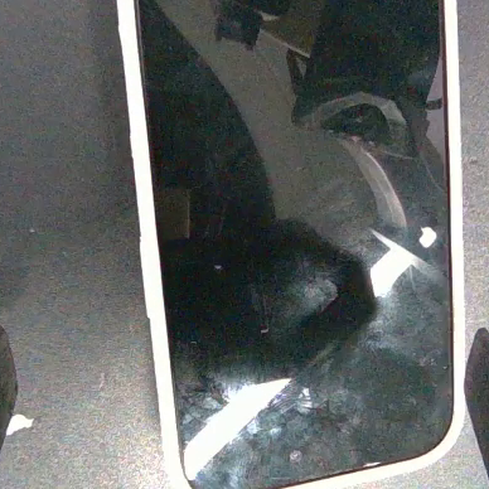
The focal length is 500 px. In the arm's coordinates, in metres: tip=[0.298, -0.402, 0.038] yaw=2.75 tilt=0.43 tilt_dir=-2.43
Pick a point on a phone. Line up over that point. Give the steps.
Phone: at (290, 34)
Going straight down, the gripper lands at: (223, 326)
Offset right in the image ≈ 0.014 m
Offset up in the image ≈ 0.068 m
Image right, in the arm's axes = (cos(yaw), sin(yaw)) = (cos(2.75), sin(2.75)) = (-0.924, 0.382)
Image up, in the arm's axes = (-sin(yaw), cos(yaw)) = (-0.382, -0.924)
Move = offset right × image right + offset up × image up = 0.014 × (-0.924, 0.382) + 0.068 × (-0.382, -0.924) = (-0.039, -0.057) m
Goal = tip + move = (0.298, -0.402) + (-0.039, -0.057) = (0.259, -0.459) m
Distance to move = √((-0.039)² + (-0.057)²) = 0.069 m
Lined up already (within 0.02 m)? 0.069 ≥ 0.02, so no
